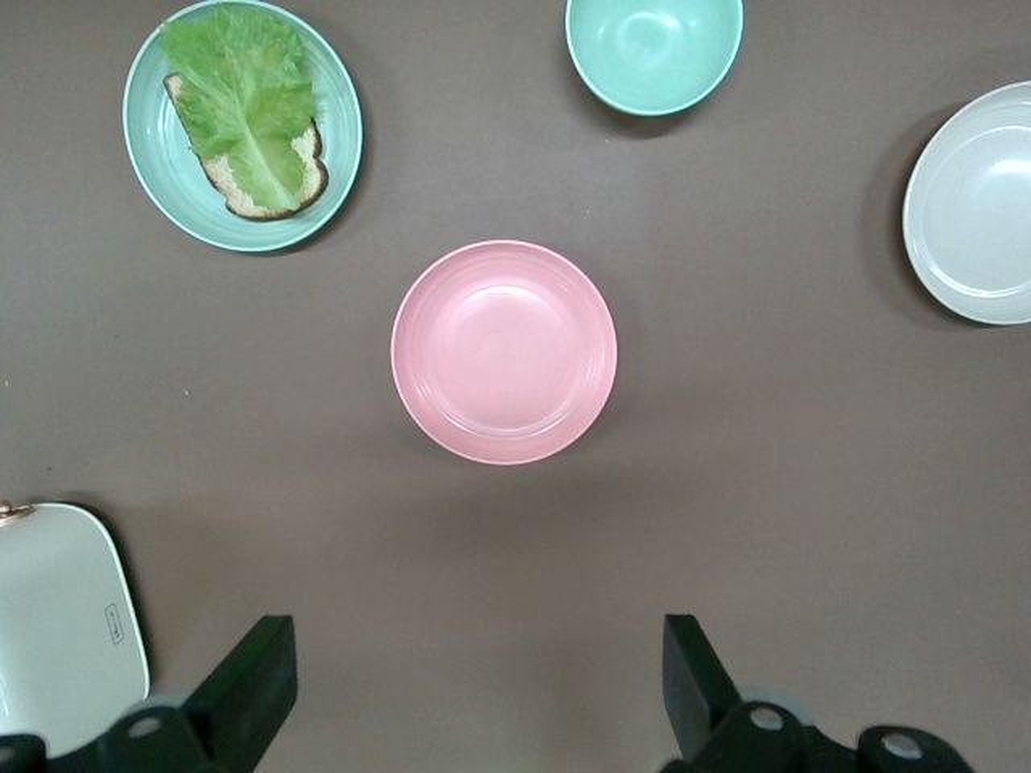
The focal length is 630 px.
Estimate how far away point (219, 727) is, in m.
0.11
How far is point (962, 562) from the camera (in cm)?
59.3
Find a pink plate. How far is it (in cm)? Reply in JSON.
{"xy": [505, 350], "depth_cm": 56.6}
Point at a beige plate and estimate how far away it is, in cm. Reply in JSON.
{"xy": [973, 205], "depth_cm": 52.5}
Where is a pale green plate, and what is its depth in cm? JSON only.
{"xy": [145, 147], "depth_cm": 53.0}
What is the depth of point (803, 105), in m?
0.53
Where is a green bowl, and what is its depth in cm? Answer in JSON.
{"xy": [653, 53], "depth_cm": 51.4}
